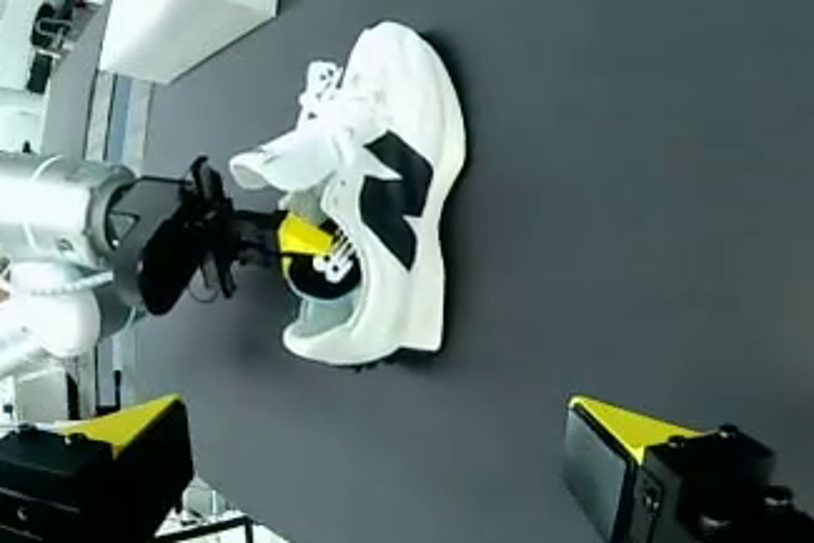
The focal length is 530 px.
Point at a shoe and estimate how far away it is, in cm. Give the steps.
Pixel: (374, 151)
Edges: (322, 64), (411, 348)
Size in the image = sqrt((411 - 322)**2 + (348 - 64)**2) = 298 px
Physical size ~ 24.7 cm
Depth = focal length * physical size / size in the image = 530 * 24.7 / 298 = 43.9 cm
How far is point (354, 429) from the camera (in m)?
0.493
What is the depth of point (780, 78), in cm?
24.9
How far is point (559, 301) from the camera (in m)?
0.355
